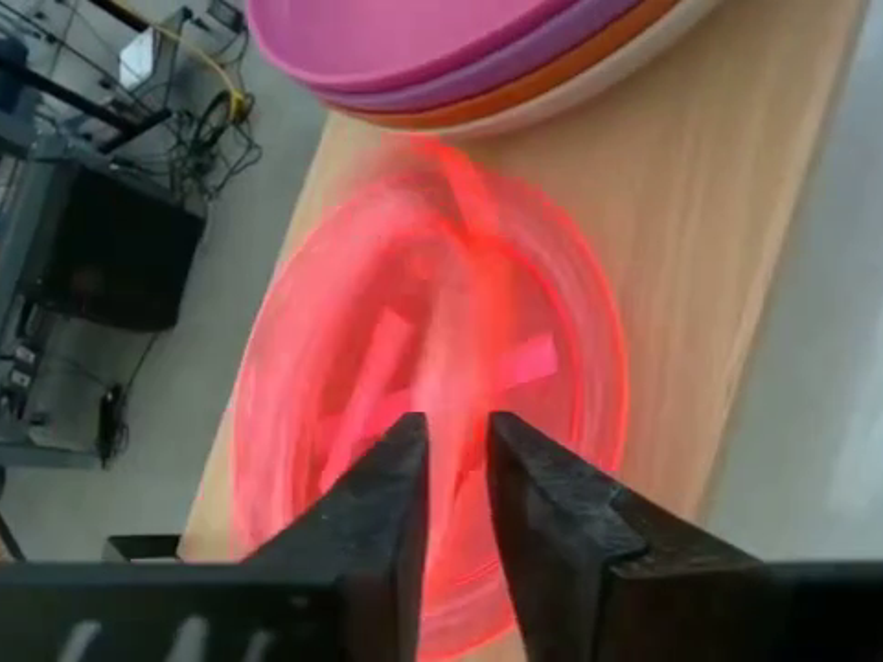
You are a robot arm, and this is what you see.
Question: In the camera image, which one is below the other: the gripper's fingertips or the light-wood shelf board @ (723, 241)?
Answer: In the camera image, the gripper's fingertips are below the light-wood shelf board @ (723, 241).

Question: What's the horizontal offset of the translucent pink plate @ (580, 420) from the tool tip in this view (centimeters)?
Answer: Should be 3.3 centimeters to the right.

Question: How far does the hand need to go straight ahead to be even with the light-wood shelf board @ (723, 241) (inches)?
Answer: The light-wood shelf board @ (723, 241) is 2.1 inches ahead.

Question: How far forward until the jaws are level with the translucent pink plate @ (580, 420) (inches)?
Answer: About 1.8 inches along the axis.

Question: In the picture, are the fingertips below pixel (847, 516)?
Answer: No.

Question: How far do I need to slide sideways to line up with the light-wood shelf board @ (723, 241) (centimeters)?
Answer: Something like 6.8 centimeters to the right.

